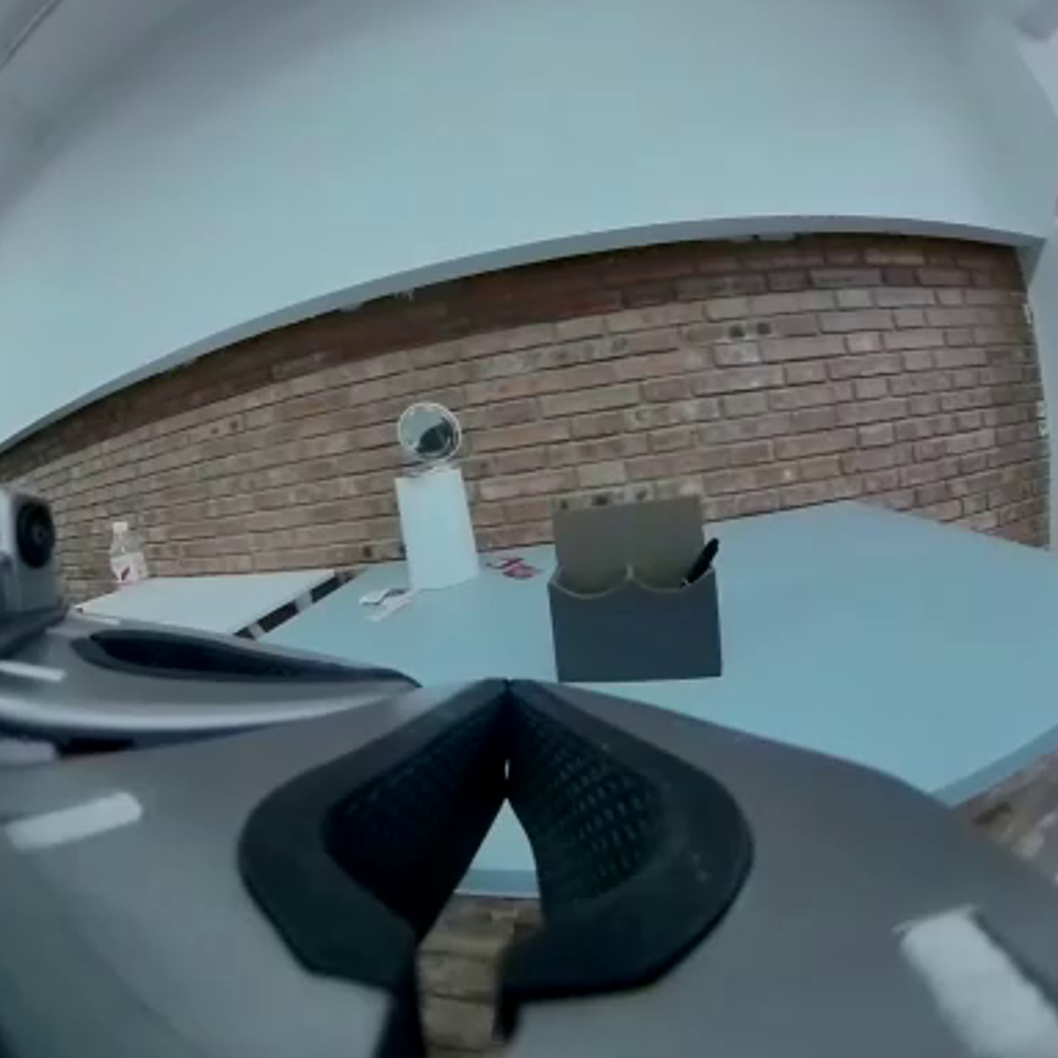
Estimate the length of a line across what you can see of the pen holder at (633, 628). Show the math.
Physical size ≈ 15.1 cm
Opposite edges: (552, 628), (715, 622)
Size in the image = sqrt((715 - 552)^2 + (628 - 622)^2) = 163 px
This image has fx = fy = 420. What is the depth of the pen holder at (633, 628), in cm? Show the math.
Distance = focal length * physical size / size in the image = 420 * 15.1 / 163 = 38.9 cm
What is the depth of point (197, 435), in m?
1.076
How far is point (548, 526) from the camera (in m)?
0.951
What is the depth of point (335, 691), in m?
0.088
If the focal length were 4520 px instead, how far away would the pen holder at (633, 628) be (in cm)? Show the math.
Distance = focal length * physical size / size in the image = 4520 * 15.1 / 163 = 418.7 cm
